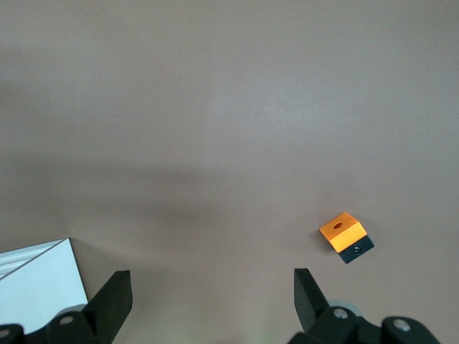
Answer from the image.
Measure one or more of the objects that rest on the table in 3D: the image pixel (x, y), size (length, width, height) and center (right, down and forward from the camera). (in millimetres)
orange and black block: [346, 235], [75, 73, 73], [251, 139, 603] mm

